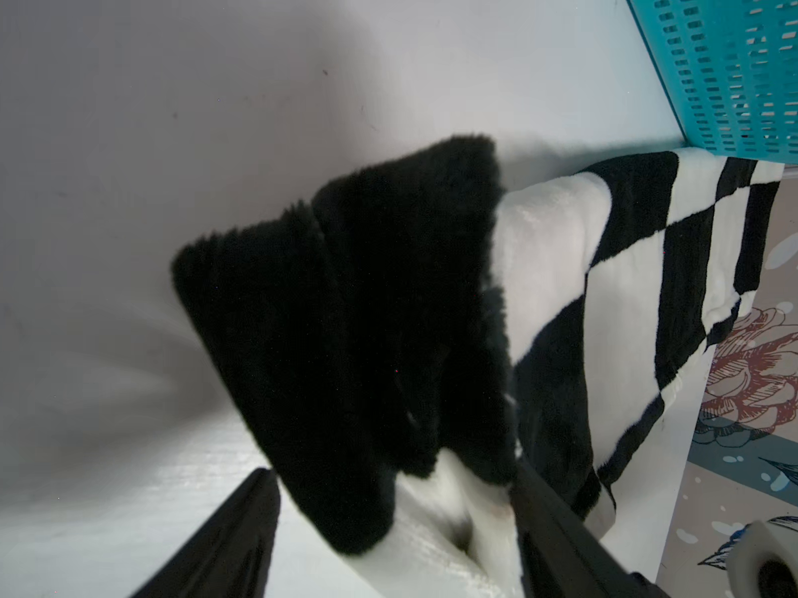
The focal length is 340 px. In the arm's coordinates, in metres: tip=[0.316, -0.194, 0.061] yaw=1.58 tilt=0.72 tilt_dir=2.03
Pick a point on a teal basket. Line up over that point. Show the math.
Teal basket: at (769, 71)
Where the gripper would land: (323, 412)
Offset right in the image ≈ 0.284 m
Offset up in the image ≈ 0.160 m
Image right, in the arm's axes = (cos(yaw), sin(yaw)) = (cos(1.58), sin(1.58)) = (-0.009, 1.000)
Image up, in the arm's axes = (-sin(yaw), cos(yaw)) = (-1.000, -0.009)
Move = offset right · image right + offset up · image up = 0.284 · (-0.009, 1.000) + 0.160 · (-1.000, -0.009) = (-0.163, 0.283) m
Goal = tip + move = (0.316, -0.194) + (-0.163, 0.283) = (0.153, 0.089) m
Length of the move = √((-0.163)² + 0.283²) = 0.327 m
Lined up to begin with (within 0.02 m)? 0.327 ≥ 0.02, so no
